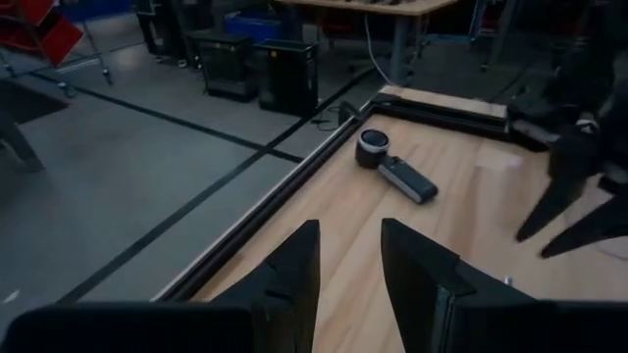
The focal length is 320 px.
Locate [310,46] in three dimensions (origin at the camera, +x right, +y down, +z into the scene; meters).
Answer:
(-0.042, -0.993, 2.371)

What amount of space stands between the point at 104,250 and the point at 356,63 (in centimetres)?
289.5

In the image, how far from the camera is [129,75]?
3.514 metres

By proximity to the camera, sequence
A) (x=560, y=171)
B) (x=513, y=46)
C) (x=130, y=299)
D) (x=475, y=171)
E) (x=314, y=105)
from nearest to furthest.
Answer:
(x=560, y=171) → (x=475, y=171) → (x=130, y=299) → (x=314, y=105) → (x=513, y=46)

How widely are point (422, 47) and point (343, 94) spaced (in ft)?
4.954

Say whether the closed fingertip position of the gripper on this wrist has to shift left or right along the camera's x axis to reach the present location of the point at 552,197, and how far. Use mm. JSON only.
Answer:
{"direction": "right", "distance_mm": 163}

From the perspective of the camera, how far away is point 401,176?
0.520 meters

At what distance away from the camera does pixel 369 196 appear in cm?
52.0

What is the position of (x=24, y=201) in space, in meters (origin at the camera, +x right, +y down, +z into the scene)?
(-1.688, 0.129, 1.817)

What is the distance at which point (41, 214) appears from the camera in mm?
1721

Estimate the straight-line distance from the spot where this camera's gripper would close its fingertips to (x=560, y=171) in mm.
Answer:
211

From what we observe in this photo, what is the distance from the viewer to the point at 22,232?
1615mm

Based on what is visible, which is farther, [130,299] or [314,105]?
[314,105]

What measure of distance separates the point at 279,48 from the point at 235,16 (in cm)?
116.6

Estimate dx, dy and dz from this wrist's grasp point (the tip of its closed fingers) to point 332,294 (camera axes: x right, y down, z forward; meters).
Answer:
(0.009, 0.119, 0.269)

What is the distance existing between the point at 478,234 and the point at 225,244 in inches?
13.85

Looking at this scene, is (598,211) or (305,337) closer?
(305,337)

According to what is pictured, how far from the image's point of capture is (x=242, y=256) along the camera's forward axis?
429 millimetres

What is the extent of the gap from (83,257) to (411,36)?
9.857ft

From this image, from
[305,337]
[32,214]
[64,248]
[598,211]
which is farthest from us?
[32,214]

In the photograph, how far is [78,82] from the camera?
3340 mm

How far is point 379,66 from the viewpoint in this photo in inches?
116.78

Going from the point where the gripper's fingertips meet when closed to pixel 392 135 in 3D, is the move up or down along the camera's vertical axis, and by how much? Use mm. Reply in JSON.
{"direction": "up", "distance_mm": 112}

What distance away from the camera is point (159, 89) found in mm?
3152

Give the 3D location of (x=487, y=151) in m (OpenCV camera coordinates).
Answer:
(0.334, -0.054, 0.617)

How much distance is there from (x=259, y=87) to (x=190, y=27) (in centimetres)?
145.1

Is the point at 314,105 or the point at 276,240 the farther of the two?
the point at 314,105
